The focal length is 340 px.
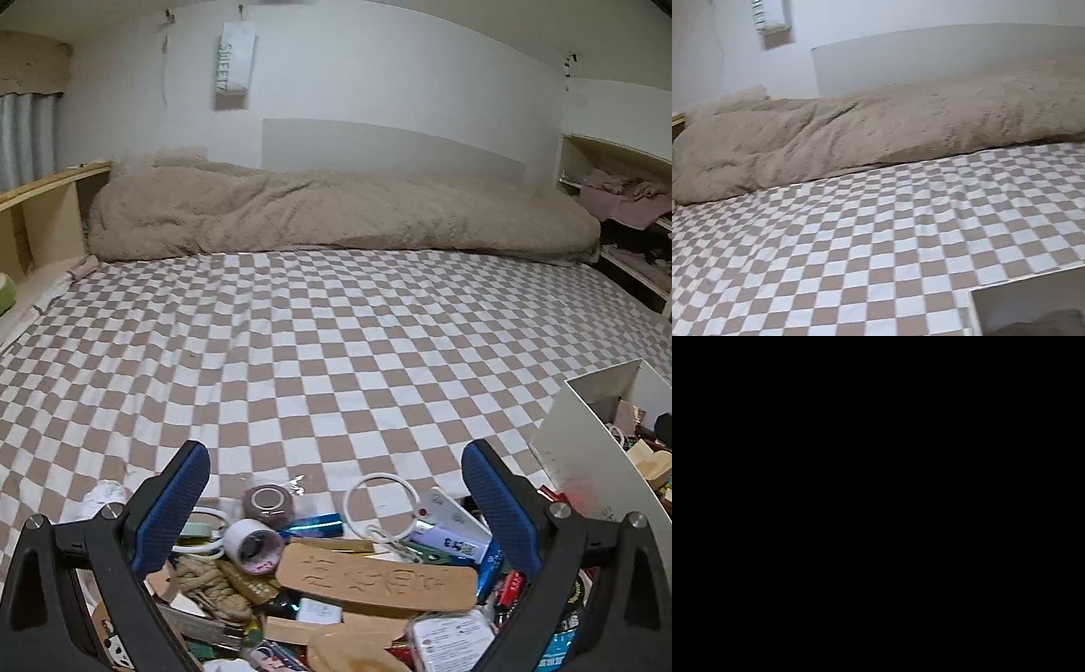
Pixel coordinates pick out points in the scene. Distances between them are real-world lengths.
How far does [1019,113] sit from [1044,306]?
713mm

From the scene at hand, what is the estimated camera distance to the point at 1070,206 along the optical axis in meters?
0.549

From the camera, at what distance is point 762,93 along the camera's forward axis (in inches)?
47.45

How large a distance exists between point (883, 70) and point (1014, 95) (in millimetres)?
499

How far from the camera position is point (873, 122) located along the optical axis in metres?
1.001

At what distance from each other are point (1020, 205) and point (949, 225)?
0.147 m

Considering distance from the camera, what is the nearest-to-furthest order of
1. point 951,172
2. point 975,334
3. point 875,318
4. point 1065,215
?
point 975,334 < point 875,318 < point 1065,215 < point 951,172

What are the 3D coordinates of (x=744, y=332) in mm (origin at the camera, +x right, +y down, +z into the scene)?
(-202, 223, 417)

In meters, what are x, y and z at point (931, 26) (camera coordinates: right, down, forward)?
(0.173, -0.523, 1.140)

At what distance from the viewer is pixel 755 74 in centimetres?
124.2

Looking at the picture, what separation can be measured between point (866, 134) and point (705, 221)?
52.4 cm

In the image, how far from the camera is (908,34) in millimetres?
1151

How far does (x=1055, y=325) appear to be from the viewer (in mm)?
208

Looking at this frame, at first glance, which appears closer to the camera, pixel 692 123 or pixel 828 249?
pixel 828 249

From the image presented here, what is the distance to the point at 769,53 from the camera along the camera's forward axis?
121.3 centimetres

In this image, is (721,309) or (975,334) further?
(721,309)

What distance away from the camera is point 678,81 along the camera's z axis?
4.137ft

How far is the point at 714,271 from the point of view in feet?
1.974

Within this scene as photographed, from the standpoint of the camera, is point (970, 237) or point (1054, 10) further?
point (1054, 10)

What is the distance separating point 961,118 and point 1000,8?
545mm

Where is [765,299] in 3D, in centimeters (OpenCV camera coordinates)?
(-18.4, 19.7, 48.3)

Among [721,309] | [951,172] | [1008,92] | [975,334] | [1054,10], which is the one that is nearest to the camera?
[975,334]

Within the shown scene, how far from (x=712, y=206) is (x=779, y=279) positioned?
0.562m
